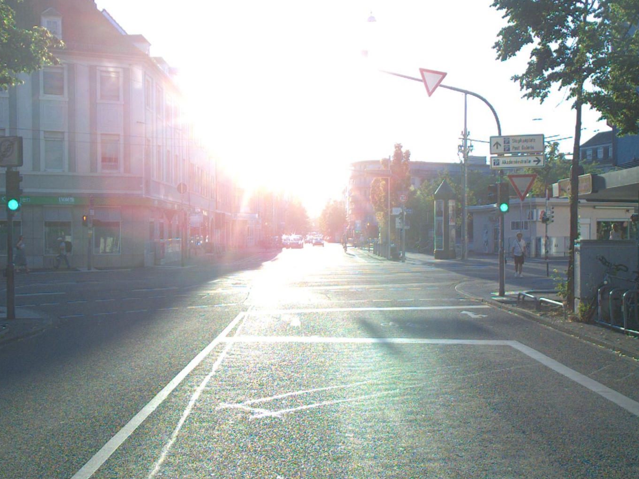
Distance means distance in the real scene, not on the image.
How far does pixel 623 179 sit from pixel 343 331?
1091 cm

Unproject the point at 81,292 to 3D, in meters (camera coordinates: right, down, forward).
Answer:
(-7.15, 1.53, 22.86)

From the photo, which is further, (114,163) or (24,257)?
(114,163)

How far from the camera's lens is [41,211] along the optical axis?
1588 inches

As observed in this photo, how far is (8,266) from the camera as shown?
39706mm

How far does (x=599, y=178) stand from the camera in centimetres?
2157

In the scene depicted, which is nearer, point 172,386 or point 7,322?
point 172,386

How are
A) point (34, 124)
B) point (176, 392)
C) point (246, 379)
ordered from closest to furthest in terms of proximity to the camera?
point (176, 392) → point (246, 379) → point (34, 124)

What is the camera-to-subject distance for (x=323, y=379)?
8.39 meters

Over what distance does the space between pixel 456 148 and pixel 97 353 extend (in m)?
42.6

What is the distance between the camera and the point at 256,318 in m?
15.0

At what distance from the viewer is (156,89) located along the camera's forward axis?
4604cm

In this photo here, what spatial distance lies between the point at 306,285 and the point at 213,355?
594 inches

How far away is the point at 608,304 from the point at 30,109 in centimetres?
3476

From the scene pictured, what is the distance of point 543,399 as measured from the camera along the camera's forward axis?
7426 mm

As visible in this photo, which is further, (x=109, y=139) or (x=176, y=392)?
(x=109, y=139)

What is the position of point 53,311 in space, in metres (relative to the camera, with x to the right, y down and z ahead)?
(-6.23, 1.61, 17.84)

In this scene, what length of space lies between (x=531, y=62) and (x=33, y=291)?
53.6 ft

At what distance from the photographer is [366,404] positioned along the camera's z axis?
710 cm

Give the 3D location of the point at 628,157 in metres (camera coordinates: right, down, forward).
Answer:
(9.73, -2.47, 23.65)

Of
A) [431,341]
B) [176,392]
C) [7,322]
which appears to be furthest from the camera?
[7,322]

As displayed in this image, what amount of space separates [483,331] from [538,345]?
177 cm

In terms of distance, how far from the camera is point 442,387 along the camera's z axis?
797 centimetres
